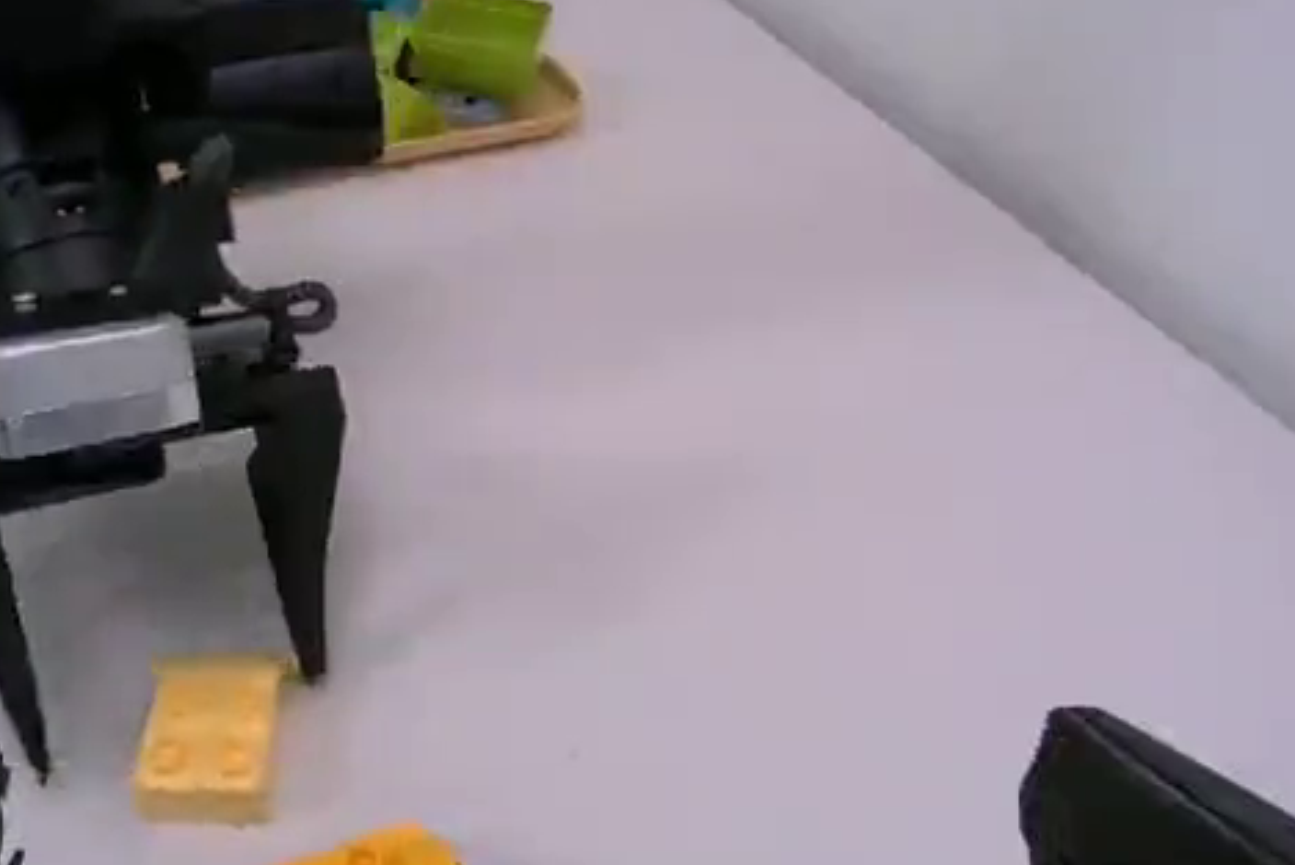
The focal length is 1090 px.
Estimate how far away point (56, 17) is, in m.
0.267
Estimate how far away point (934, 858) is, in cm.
29.6
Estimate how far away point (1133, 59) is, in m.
0.498
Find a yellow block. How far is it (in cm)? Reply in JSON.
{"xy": [213, 722], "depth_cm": 29.0}
